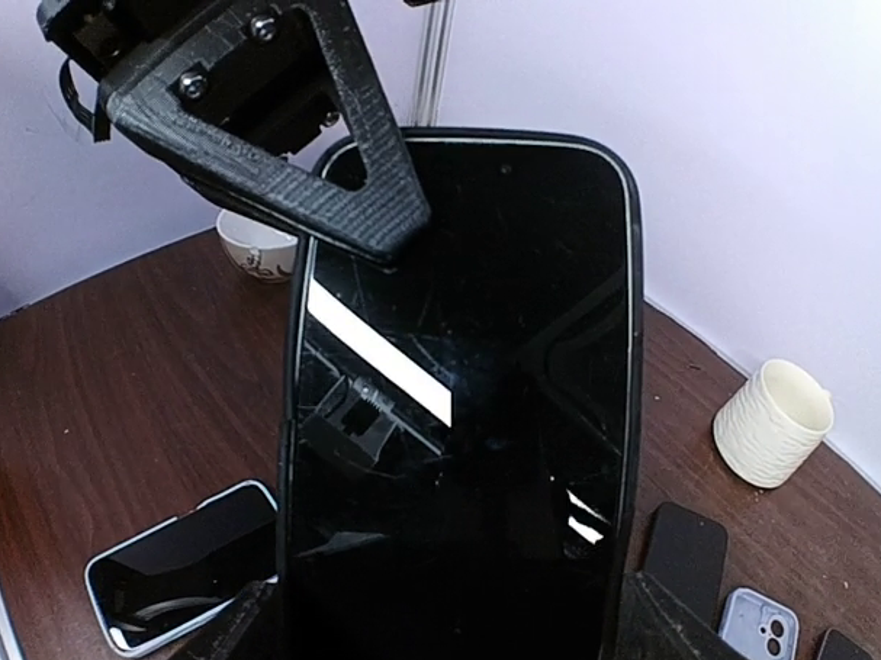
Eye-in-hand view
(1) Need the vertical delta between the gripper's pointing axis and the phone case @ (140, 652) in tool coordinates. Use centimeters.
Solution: Down 17.6 centimeters.
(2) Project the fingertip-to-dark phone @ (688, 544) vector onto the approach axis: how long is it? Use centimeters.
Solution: 18.4 centimeters.
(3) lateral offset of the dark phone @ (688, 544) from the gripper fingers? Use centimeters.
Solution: Right 19.1 centimeters.
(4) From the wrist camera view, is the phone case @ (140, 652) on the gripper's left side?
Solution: Yes.
